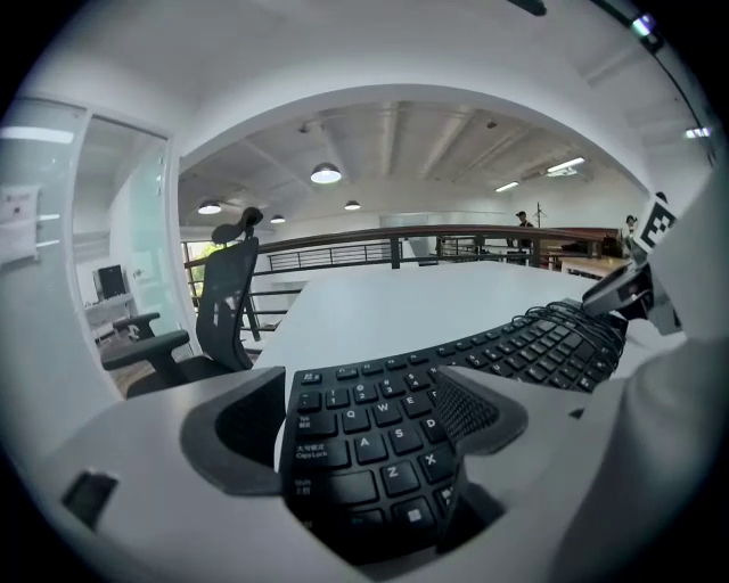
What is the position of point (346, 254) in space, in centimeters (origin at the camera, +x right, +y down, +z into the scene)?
(-61.2, -120.4, 609.9)

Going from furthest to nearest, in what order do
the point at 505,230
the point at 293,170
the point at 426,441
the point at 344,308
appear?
the point at 293,170
the point at 505,230
the point at 344,308
the point at 426,441

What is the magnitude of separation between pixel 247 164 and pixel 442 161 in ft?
16.962

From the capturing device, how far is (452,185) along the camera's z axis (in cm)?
506.0

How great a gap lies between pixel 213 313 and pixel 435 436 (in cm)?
86.7

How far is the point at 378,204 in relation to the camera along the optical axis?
17.997 feet

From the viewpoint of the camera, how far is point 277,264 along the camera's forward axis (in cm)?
605.7

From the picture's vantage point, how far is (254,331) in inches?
53.34

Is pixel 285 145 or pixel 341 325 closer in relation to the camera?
pixel 341 325

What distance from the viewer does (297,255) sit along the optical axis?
5993mm

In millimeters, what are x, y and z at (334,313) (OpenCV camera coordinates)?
(-56, 50, 322)

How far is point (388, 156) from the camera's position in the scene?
13.108 feet

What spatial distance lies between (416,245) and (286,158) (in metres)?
4.654

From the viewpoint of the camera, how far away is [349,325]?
0.268 meters

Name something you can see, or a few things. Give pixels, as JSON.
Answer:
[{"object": "railing", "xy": [376, 243]}]

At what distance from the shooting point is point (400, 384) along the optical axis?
11.6 cm

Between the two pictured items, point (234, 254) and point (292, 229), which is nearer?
point (234, 254)

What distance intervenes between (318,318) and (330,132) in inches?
168.38
